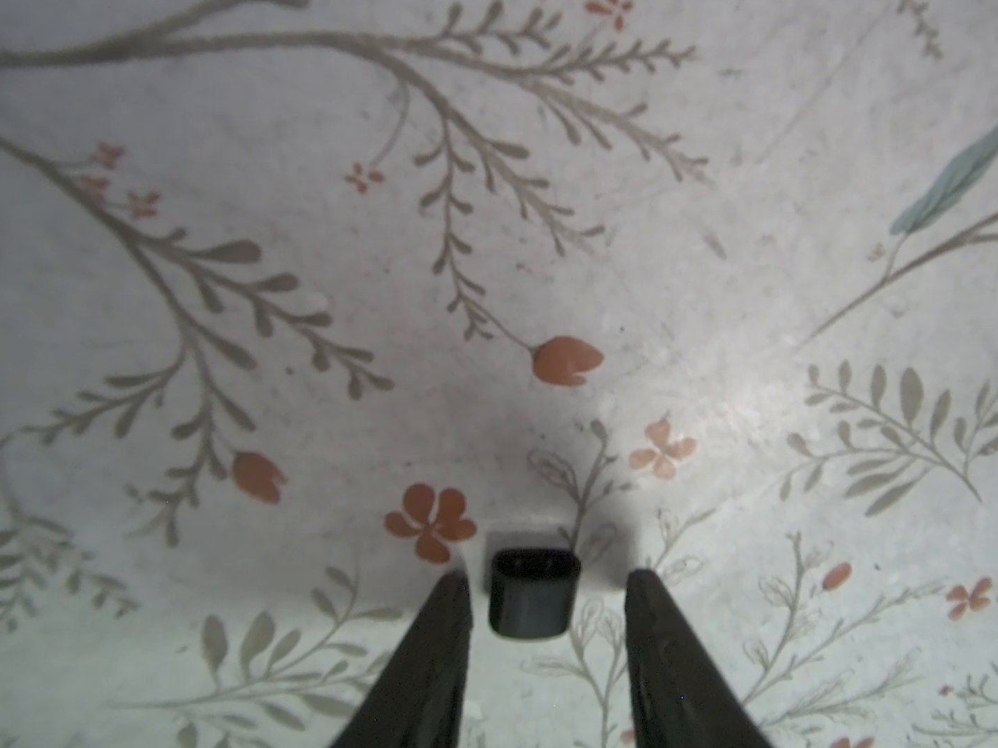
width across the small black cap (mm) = 17
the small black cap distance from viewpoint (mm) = 90
